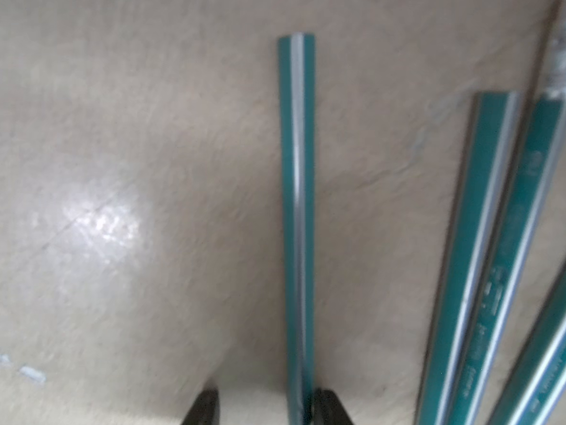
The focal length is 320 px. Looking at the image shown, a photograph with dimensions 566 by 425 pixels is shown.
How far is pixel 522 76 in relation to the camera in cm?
6.7

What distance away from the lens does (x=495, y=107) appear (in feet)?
0.221

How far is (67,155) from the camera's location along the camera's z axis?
0.062 metres

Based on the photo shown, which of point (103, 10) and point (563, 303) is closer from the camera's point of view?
point (103, 10)

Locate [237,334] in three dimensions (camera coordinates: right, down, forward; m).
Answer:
(-0.012, 0.029, 0.080)

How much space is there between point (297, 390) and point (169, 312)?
0.132 ft

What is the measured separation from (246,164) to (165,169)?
0.016 m

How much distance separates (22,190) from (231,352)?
2.28 inches

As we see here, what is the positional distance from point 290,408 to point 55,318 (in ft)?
0.214

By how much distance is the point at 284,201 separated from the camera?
70 millimetres

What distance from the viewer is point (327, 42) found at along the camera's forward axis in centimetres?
6.1

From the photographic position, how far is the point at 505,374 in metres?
0.096

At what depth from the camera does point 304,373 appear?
83 mm

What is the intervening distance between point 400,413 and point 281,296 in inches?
2.21

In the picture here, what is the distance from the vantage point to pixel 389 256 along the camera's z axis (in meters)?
0.078

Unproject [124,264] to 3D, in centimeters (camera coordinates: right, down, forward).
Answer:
(-3.6, 1.1, 7.0)

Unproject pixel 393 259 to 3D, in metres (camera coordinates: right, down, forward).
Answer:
(0.026, 0.011, 0.078)

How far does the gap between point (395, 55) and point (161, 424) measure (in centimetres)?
10.4

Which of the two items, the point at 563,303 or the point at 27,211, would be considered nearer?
the point at 27,211

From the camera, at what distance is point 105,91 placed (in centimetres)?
5.9

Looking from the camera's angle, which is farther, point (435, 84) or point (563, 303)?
point (563, 303)
